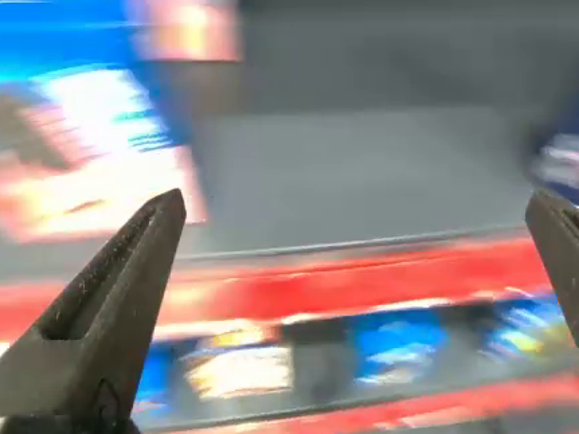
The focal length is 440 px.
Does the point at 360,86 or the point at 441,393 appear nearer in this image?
the point at 360,86

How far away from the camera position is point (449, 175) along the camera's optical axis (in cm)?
27.7

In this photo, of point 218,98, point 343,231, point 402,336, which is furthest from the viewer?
point 402,336

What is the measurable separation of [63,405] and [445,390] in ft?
2.046

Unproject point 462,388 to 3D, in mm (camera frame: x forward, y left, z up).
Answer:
(598, -241, -240)

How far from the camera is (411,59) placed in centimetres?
34.8

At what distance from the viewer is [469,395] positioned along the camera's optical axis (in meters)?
0.596

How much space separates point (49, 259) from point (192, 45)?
18.4 centimetres

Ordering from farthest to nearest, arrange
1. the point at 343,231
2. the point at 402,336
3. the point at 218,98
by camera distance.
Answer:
the point at 402,336, the point at 218,98, the point at 343,231

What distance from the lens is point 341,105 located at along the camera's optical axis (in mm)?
318

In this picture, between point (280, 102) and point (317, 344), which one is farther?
point (317, 344)

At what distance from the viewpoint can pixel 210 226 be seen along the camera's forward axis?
0.255 metres

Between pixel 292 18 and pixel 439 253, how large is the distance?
0.239m

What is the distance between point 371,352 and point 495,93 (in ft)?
1.032

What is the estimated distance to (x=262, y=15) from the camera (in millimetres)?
373

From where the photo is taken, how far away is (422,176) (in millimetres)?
277

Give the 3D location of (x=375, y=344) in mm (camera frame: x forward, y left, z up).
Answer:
(506, -99, -148)

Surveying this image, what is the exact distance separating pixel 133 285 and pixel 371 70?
0.295 metres

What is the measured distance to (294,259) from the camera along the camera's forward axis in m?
0.241

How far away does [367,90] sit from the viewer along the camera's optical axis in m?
0.327

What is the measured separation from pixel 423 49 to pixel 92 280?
33.8cm

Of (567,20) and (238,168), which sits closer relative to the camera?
(238,168)

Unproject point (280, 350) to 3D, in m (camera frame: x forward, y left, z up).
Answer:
(0.476, 0.010, -0.143)
